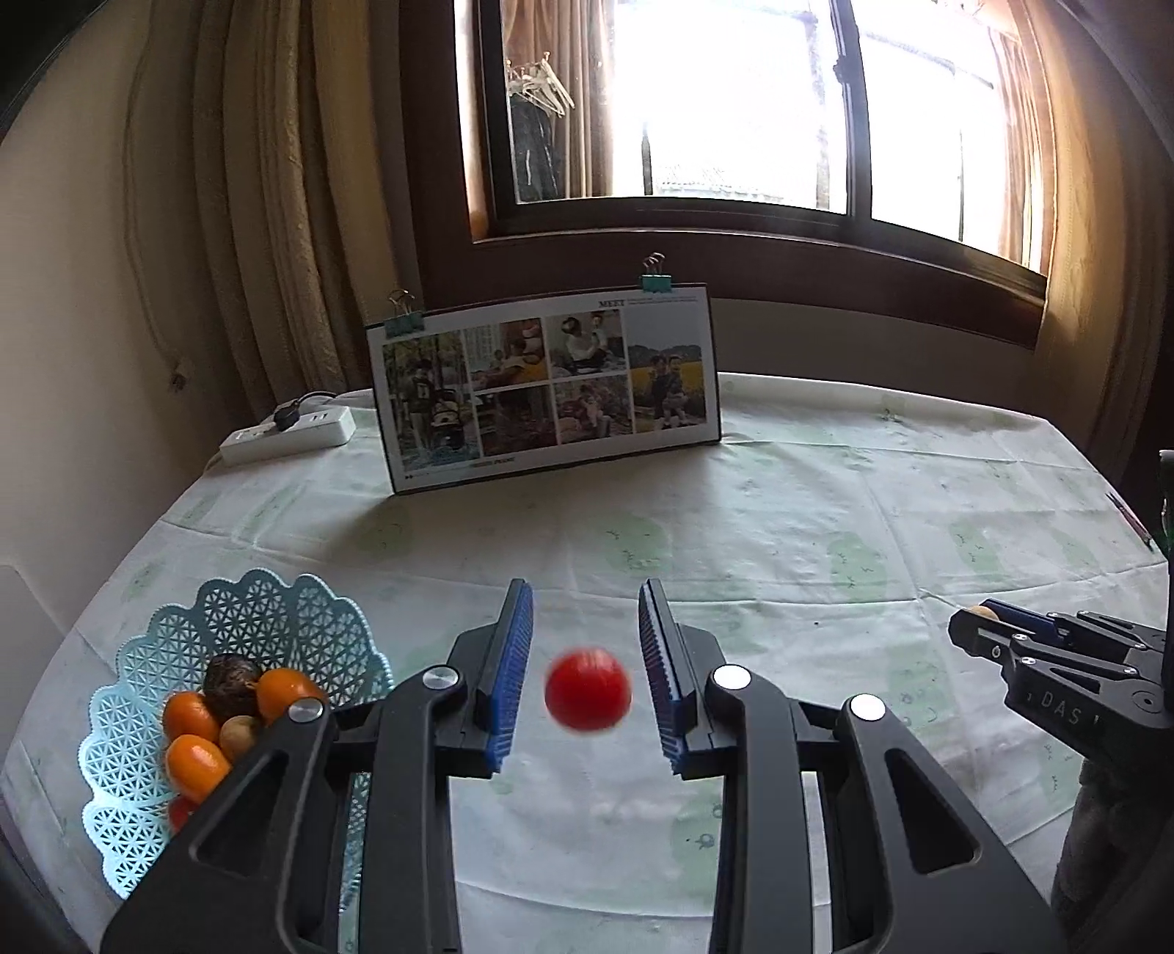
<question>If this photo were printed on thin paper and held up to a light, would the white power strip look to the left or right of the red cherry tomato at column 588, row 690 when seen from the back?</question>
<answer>Right</answer>
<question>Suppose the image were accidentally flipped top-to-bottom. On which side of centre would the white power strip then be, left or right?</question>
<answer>Left</answer>
